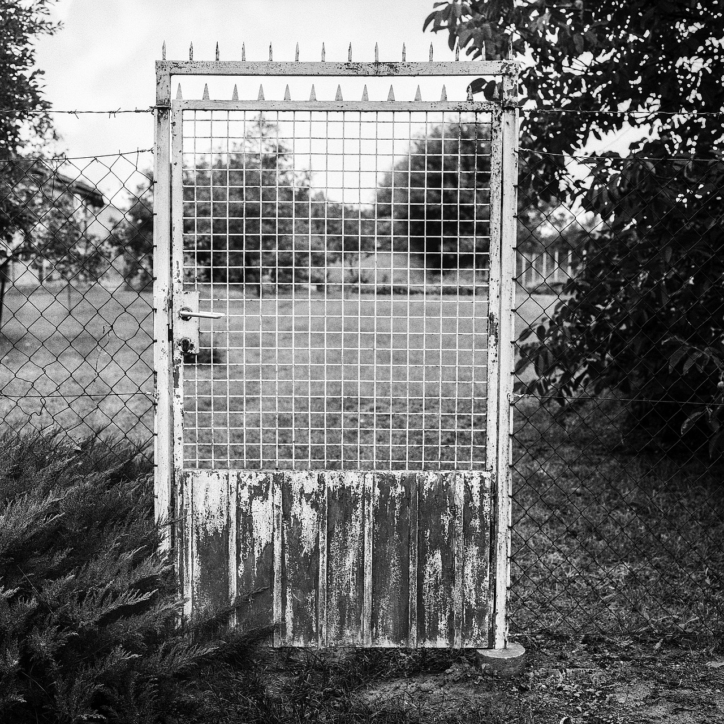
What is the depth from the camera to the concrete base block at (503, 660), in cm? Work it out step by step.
Edges: (475, 659), (525, 659)
Actual span across the view: about 19.7 cm
Apparent span = 525 - 475 = 50 px
Focal length: about 750 px
Depth = focal length * actual span / apparent span = 750 * 19.7 / 50 = 295.5 cm
